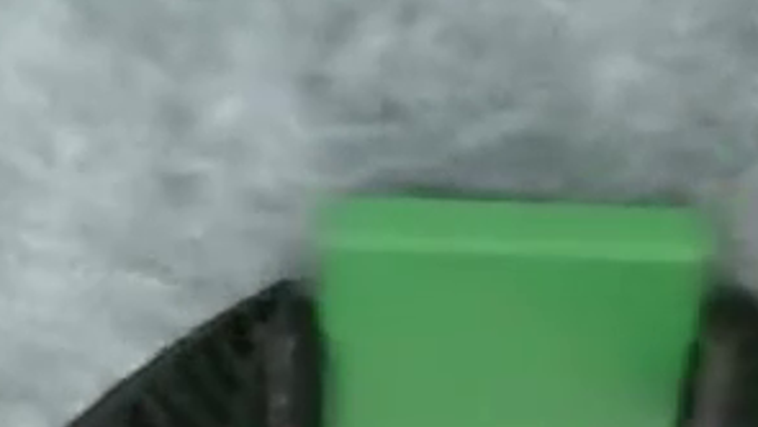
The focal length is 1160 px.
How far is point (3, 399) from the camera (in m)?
0.120
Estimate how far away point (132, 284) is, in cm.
11.4
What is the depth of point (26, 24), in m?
0.103
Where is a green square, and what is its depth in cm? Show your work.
Position in the image: (507, 343)
Edges: (325, 364), (682, 375)
Apparent span = √((682 − 325)² + (375 − 364)²) = 357 px
Physical span ≈ 3.4 cm
Depth = focal length × physical span / apparent span = 1160 × 3.4 / 357 = 11.0 cm
